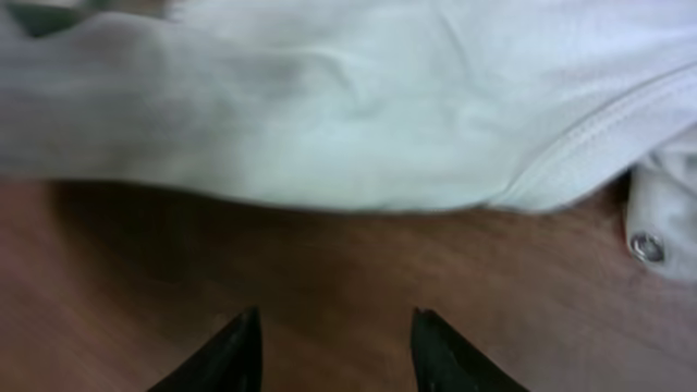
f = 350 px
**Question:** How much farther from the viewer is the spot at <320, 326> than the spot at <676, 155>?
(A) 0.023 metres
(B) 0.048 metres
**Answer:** B

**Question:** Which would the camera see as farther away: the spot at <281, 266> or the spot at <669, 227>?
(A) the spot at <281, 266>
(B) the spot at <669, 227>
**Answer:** A

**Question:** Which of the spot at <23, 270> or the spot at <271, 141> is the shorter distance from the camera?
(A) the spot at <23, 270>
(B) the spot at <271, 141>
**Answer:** B

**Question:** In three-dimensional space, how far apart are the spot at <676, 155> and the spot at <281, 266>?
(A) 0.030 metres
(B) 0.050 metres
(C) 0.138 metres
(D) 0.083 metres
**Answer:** C

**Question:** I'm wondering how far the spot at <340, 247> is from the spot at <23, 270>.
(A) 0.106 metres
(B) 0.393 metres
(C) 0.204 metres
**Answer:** C

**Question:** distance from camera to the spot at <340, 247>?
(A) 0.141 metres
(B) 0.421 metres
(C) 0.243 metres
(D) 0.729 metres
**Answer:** A

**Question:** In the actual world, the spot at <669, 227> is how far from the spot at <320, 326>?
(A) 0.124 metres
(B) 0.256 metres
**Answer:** A

